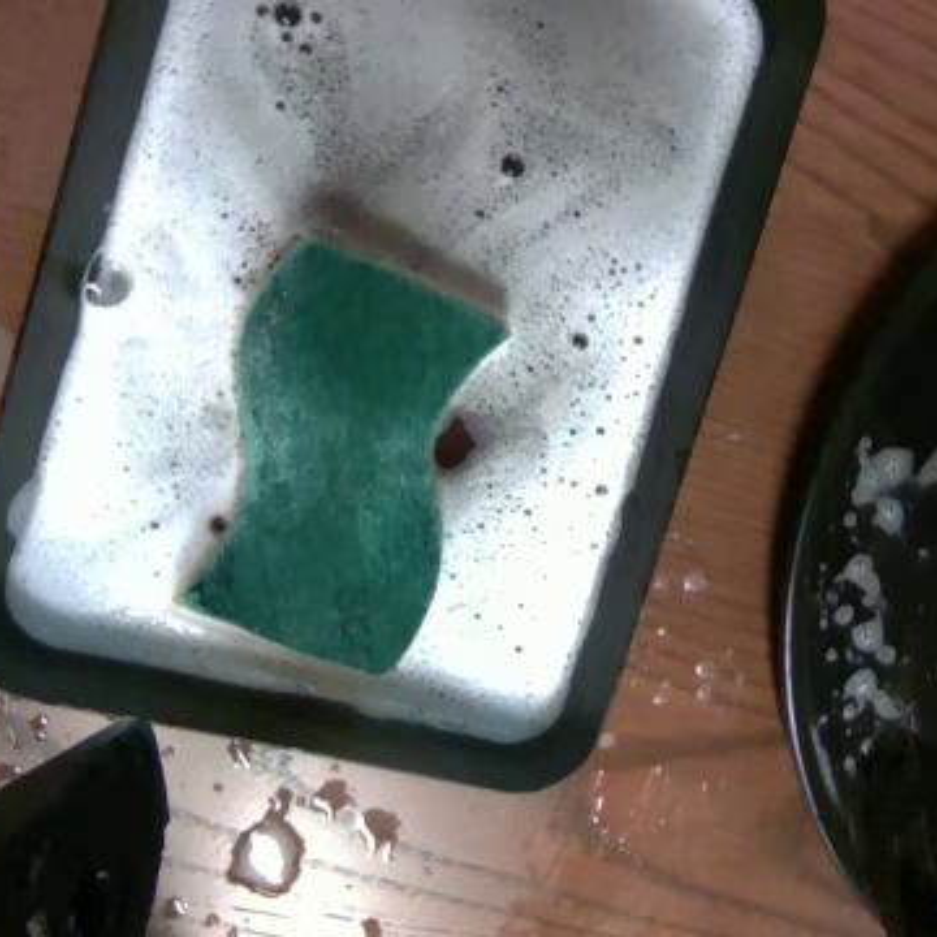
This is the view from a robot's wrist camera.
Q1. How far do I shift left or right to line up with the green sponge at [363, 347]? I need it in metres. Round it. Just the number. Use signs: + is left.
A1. 0.04

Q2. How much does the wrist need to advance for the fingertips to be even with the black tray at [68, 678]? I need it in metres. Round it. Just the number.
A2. 0.12

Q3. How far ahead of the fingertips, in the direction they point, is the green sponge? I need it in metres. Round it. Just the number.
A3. 0.16

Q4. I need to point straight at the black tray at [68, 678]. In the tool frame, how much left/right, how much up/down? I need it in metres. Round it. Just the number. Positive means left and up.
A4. (0.13, -0.09)

